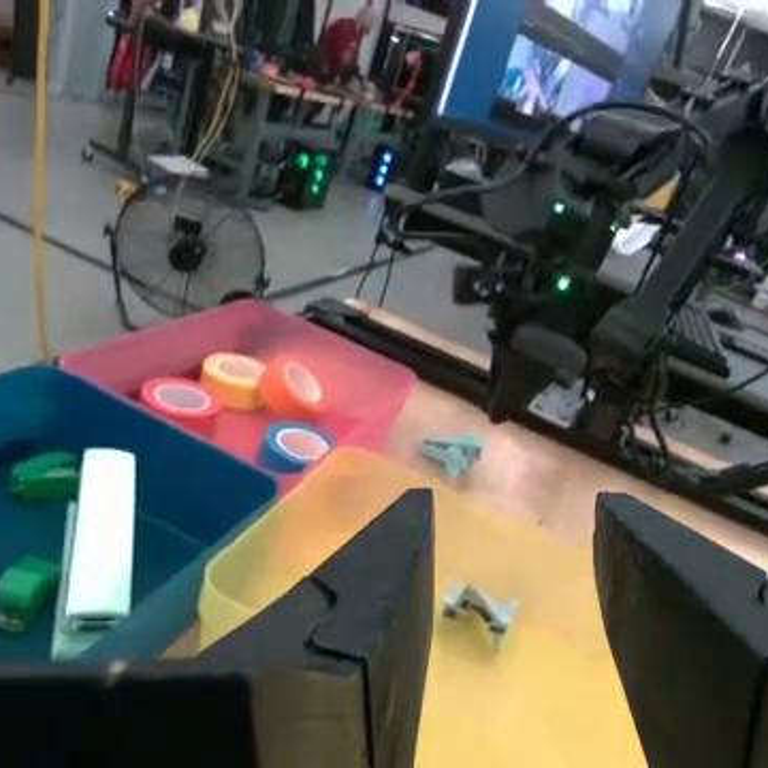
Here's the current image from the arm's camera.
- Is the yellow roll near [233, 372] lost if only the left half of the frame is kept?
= no
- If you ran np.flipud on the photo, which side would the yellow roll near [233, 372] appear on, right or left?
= left
